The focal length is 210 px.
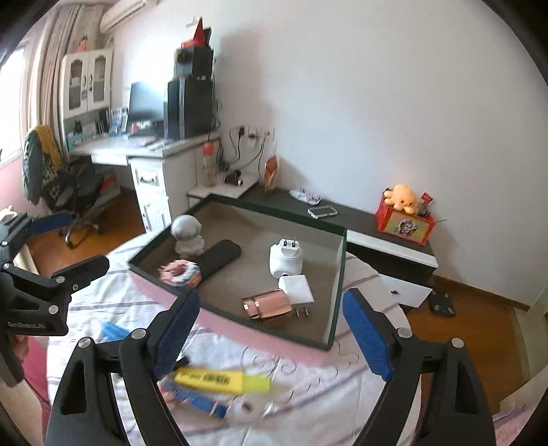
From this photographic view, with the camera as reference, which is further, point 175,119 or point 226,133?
point 226,133

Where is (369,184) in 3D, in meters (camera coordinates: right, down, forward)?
(0.601, -0.304, 1.154)

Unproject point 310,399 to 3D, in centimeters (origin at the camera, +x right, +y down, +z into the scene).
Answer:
(4.6, 18.2, 17.9)

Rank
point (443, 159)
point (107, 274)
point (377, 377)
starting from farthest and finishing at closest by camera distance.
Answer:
point (443, 159) → point (107, 274) → point (377, 377)

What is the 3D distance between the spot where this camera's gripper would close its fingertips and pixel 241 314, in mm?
159

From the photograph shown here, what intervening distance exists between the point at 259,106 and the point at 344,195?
2.488 ft

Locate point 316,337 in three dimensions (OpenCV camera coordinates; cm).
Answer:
(6.1, 13.1, 24.5)

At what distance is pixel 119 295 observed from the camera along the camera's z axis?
0.256m

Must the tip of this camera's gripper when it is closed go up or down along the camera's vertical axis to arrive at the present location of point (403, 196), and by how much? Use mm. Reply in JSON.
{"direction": "up", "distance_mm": 239}

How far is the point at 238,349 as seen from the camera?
229mm

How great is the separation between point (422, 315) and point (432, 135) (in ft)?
3.687

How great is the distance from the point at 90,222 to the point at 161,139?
1.249m

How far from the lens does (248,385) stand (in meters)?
0.181

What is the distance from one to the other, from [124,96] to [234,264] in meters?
2.163

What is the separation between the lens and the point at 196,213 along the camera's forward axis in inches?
15.34

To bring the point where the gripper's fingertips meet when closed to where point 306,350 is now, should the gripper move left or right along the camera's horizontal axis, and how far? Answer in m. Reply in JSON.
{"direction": "right", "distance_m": 0.038}

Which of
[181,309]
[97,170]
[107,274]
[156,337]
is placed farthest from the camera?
[97,170]

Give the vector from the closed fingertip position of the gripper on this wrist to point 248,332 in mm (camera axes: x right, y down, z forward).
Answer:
(-24, 69, 83)

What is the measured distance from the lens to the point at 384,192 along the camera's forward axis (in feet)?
3.396

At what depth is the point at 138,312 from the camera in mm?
243

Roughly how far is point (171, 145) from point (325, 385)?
113.1 cm

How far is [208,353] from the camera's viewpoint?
21.8 cm

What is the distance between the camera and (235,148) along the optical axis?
4.268 ft

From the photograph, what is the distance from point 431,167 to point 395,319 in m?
1.154

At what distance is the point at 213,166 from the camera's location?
115.5cm
